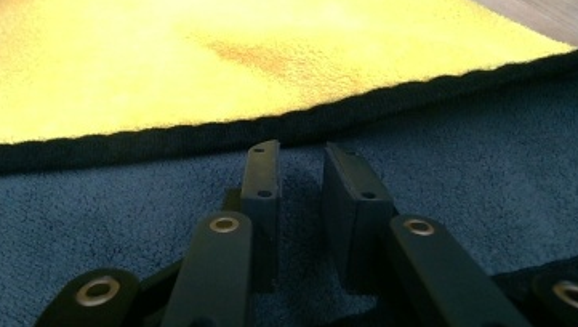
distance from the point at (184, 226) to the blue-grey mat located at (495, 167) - 94 millimetres.
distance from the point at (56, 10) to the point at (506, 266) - 190 millimetres.
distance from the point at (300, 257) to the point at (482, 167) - 63 millimetres.
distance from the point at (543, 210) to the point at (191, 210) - 100 millimetres.
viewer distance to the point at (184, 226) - 97 millimetres.
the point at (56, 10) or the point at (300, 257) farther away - The point at (56, 10).
